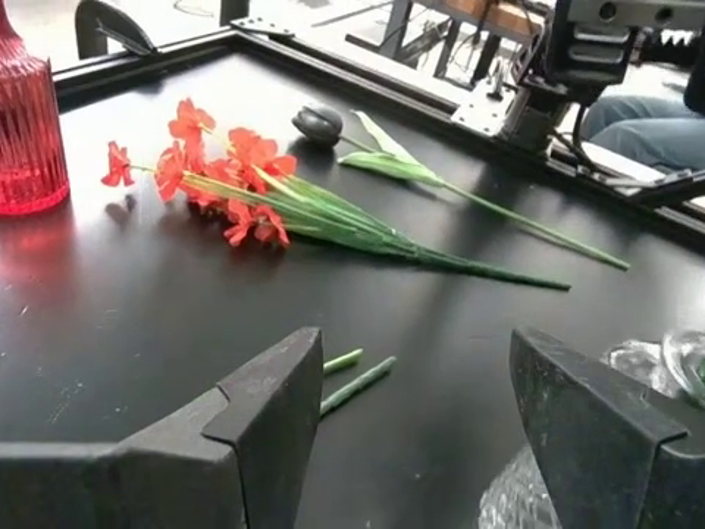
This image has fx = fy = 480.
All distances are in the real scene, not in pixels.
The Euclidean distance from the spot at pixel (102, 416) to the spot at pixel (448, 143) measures 0.434 m.
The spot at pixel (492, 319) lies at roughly 0.326 m from the camera.
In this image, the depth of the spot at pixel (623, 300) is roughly 0.381 m.
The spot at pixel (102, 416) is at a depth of 0.216 m.
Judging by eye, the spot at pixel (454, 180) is 0.467 m from the camera.
